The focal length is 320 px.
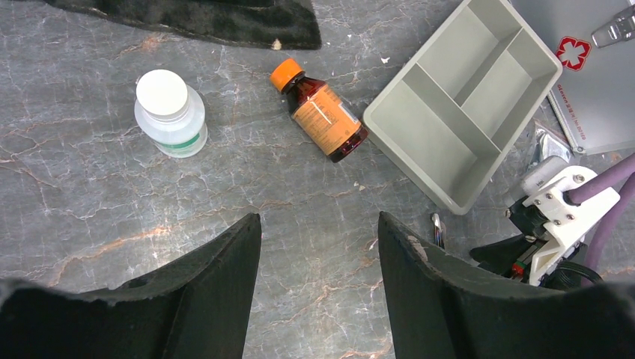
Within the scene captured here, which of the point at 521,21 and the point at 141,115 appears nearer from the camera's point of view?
the point at 141,115

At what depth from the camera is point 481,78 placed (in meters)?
0.358

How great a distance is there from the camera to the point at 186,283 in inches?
2.88

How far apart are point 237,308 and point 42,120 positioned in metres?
0.266

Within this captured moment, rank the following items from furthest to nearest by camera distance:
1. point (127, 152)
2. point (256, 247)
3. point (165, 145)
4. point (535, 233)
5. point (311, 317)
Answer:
point (311, 317), point (127, 152), point (165, 145), point (535, 233), point (256, 247)

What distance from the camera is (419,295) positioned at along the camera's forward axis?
3.35 inches

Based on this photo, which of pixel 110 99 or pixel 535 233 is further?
pixel 110 99

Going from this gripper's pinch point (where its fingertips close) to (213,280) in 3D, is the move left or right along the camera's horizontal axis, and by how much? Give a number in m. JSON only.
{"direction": "left", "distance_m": 0.026}

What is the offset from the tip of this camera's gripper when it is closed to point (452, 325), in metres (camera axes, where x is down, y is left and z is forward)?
(0.011, -0.028, -0.085)

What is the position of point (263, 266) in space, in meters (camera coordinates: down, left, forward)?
(0.079, 0.053, 0.294)

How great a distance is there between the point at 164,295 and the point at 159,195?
0.243 metres

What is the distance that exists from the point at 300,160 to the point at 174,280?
242 mm

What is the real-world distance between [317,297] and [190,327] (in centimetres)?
24.9

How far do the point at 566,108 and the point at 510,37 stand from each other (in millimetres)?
114

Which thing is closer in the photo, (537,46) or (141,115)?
(141,115)

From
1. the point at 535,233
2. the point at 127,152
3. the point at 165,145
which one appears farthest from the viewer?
the point at 127,152

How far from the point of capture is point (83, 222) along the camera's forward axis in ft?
0.851

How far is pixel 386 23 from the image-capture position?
0.356 m

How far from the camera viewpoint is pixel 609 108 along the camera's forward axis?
355 millimetres

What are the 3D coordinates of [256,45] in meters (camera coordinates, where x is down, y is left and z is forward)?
(-0.130, 0.064, 0.310)

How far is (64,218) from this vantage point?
25.6 centimetres

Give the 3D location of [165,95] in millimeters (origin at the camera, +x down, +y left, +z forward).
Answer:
(-51, 94, 193)

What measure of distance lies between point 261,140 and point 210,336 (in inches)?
9.39

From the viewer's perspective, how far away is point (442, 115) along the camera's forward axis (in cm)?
35.4

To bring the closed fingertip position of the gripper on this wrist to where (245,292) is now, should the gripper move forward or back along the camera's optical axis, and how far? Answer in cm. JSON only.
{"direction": "back", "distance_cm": 3.2}

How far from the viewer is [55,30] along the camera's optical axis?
0.879 ft

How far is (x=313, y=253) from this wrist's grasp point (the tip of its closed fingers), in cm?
16.7
